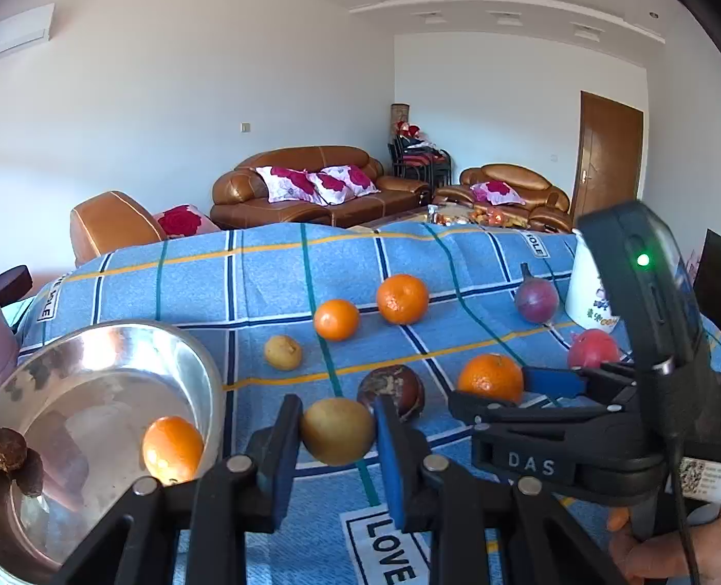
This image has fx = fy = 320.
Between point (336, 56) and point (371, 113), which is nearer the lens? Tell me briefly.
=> Point (336, 56) is nearer.
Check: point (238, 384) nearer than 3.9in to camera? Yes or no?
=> No.
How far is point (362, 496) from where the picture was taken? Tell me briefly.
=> Maybe 5.5in.
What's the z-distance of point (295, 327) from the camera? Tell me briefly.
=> The camera is 11.0in from point (295, 327).
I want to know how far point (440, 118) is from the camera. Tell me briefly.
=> 147.8in from the camera.
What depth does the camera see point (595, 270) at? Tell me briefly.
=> Point (595, 270) sits about 10.6in away.
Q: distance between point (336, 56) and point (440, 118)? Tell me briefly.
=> approx 63.5in
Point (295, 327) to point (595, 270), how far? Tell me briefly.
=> I'd say 12.6in.
